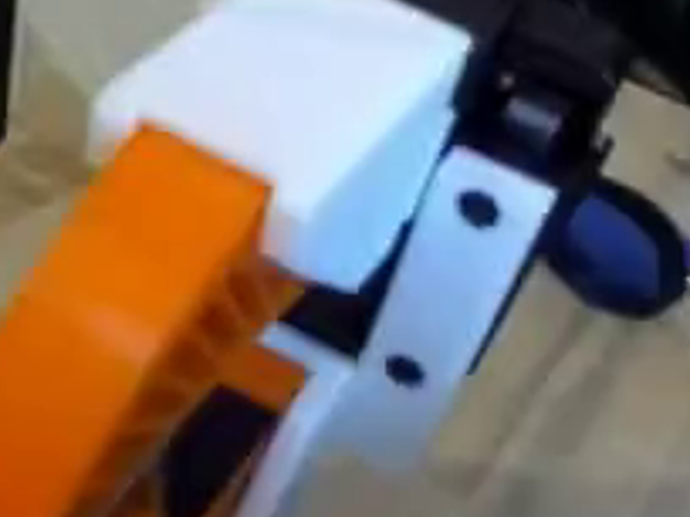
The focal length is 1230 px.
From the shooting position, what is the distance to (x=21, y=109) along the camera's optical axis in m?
0.63

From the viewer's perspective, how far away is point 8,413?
0.11 m

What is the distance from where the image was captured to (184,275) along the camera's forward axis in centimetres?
12.1

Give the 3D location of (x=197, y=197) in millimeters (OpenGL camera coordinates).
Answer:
(-15, 6, -128)

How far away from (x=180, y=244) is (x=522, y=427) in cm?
42.1

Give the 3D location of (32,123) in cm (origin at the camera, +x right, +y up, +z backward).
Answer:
(-15.9, 6.9, -61.9)

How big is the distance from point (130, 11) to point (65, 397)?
0.564 feet

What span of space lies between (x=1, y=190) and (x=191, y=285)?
456 mm

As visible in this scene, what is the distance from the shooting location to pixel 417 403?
22.3 cm

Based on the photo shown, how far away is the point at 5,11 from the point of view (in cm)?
31.4

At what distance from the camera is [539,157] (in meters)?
0.20

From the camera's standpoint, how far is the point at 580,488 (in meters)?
0.50

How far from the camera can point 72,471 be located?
0.11 m

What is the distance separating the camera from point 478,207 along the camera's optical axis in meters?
0.21

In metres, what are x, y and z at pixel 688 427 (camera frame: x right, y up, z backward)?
(0.151, -0.077, -0.574)
